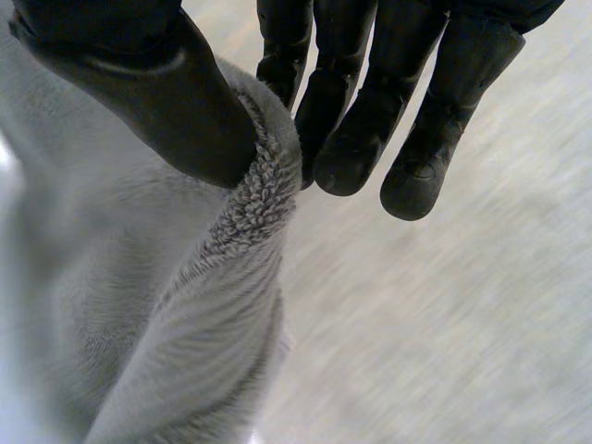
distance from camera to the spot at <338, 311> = 0.58 m
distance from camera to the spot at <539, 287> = 0.51 m
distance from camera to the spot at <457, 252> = 0.54 m
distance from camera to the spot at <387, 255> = 0.57 m
